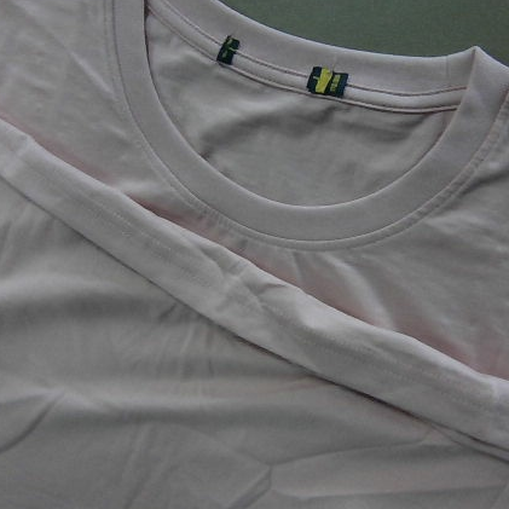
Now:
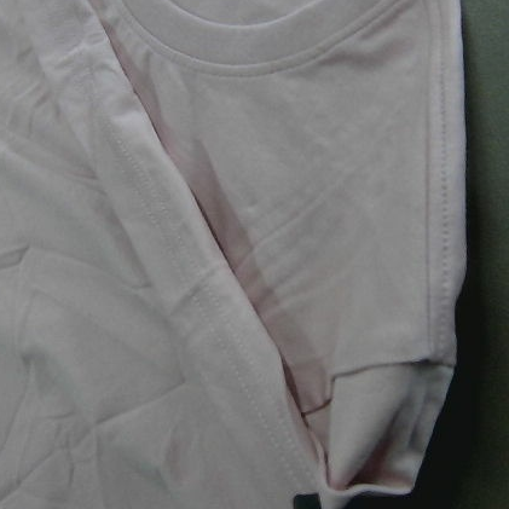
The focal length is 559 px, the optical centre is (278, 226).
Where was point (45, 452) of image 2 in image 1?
out of view
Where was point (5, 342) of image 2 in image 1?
out of view
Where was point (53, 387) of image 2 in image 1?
out of view
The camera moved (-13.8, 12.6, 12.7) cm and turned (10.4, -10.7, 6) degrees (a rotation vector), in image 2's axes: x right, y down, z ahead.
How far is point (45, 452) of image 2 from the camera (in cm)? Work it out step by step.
In image 1: out of view, so can't triangulate
Depth ≈ 23.7 cm
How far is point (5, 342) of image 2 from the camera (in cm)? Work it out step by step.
In image 1: out of view, so can't triangulate
Depth ≈ 25.2 cm
